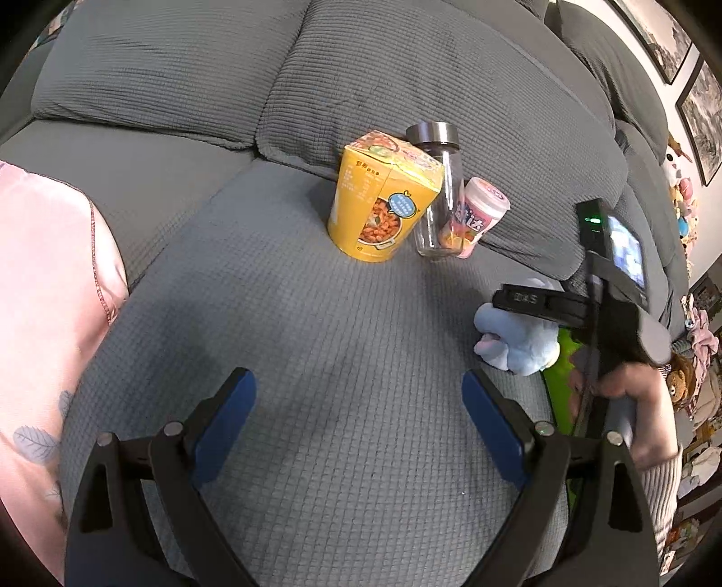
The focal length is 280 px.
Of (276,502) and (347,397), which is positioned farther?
(347,397)

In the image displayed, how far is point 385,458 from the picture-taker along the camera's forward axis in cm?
17.0

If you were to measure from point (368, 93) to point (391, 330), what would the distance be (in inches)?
11.75

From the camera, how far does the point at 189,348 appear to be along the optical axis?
169 mm

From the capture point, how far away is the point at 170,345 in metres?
0.16

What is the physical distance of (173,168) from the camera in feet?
0.85

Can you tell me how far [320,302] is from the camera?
23.6 cm

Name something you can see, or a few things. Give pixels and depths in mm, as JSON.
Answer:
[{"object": "metal lid", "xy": [434, 134], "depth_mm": 277}, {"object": "yellow food carton", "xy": [384, 199], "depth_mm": 234}, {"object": "pink gum canister", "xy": [479, 212], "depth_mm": 321}]

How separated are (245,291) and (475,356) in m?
0.23

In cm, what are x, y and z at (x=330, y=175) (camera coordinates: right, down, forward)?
(-4.6, -17.5, 37.8)

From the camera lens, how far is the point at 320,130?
33.0 centimetres

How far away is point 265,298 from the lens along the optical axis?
219mm

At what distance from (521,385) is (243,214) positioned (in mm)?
362

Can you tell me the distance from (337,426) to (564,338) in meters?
0.28

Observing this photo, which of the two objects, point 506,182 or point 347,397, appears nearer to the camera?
point 347,397

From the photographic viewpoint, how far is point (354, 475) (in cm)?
15.7

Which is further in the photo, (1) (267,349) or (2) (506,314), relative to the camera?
(2) (506,314)

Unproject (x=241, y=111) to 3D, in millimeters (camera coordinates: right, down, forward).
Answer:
(-168, -256, 298)
